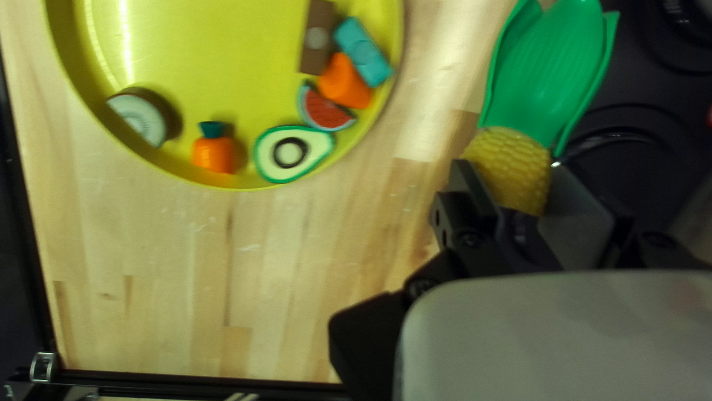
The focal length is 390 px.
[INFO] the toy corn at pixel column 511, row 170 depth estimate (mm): 155
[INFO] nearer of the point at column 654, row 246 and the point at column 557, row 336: point at column 557, row 336
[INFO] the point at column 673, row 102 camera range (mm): 300
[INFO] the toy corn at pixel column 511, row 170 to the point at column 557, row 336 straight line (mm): 99
